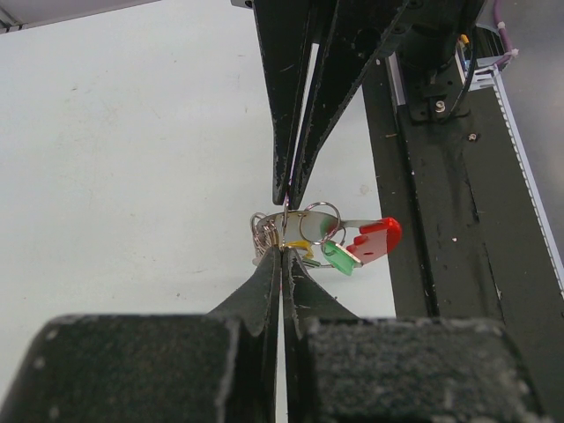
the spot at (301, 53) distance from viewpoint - 12.2 cm
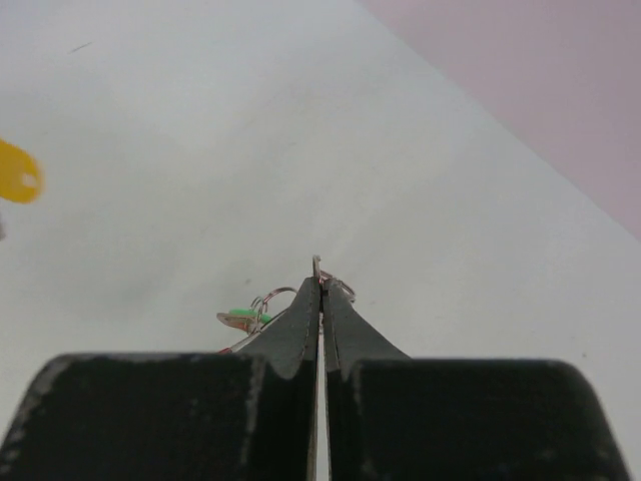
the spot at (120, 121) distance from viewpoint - 42.6 cm
